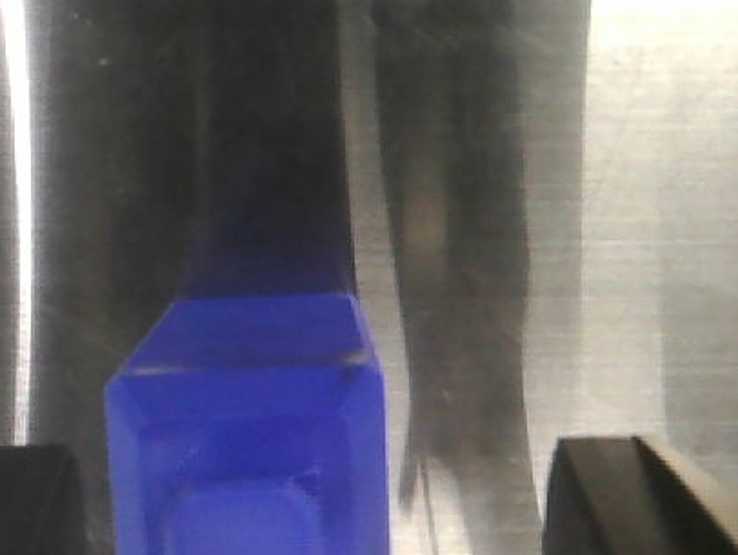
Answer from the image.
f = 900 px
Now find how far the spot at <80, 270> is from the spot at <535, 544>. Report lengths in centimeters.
Roughly 12.9cm.
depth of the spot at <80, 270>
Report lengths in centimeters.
21.1cm, roughly.
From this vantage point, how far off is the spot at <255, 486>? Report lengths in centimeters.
The depth is 13.3cm.
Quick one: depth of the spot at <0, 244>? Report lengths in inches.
8.2in from the camera.
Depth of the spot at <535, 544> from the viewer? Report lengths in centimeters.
Roughly 22.8cm from the viewpoint.
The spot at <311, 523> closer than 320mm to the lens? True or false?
True
